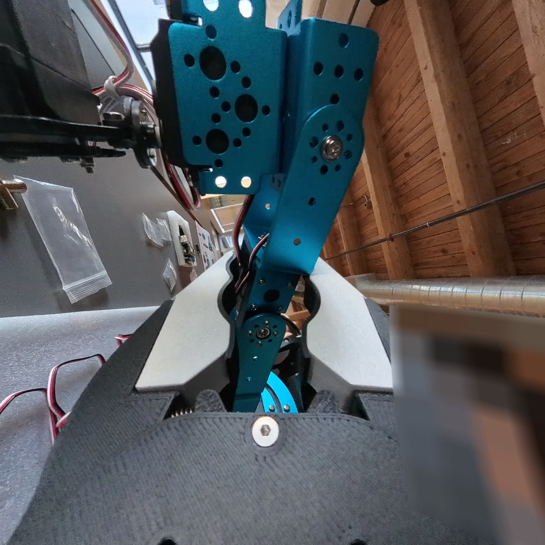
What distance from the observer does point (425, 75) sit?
2.112m

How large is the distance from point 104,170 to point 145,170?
154 millimetres

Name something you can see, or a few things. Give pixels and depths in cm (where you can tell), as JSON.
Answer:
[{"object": "grey tabletop", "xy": [123, 206], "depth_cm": 29.9}, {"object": "grey foam sheet", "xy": [44, 339], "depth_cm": 14.5}, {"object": "clear plastic bag", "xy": [66, 236]}, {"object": "silver screw", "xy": [331, 146], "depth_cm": 7.8}, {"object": "loose servo lead", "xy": [53, 392], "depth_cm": 13.7}, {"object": "silver duct", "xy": [457, 292], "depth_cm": 182.1}]

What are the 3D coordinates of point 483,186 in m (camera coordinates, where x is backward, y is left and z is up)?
(-2.010, -1.855, 0.755)

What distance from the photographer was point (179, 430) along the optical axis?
0.166 feet

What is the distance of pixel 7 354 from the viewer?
0.404 ft

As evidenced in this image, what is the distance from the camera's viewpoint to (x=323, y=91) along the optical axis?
0.238 ft

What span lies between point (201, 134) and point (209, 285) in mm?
58

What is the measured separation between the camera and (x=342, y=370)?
0.217 feet

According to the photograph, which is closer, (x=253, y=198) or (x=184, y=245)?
(x=253, y=198)

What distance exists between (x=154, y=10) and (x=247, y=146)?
4.263 meters

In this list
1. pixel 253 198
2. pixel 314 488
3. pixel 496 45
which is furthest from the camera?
pixel 496 45

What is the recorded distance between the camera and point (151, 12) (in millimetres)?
2721

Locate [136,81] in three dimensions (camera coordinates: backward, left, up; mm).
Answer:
(-579, 344, 484)

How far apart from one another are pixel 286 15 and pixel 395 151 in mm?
3740

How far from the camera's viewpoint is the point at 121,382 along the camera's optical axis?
64 mm

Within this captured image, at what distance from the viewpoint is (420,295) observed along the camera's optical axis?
221.1 centimetres

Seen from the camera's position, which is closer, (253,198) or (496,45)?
(253,198)
